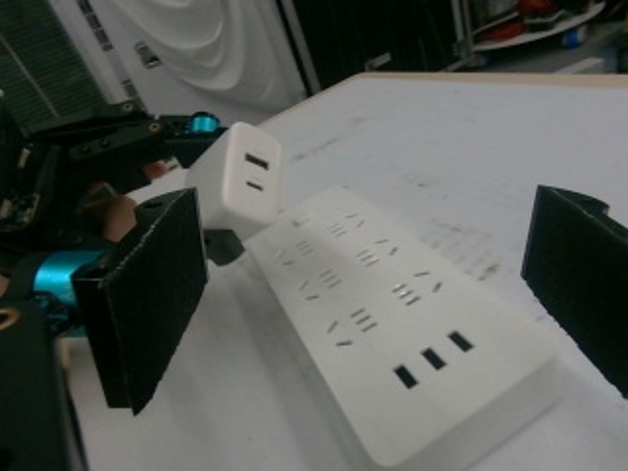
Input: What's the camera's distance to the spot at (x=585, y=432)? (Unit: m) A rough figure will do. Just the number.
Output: 0.16
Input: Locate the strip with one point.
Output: (x=387, y=314)
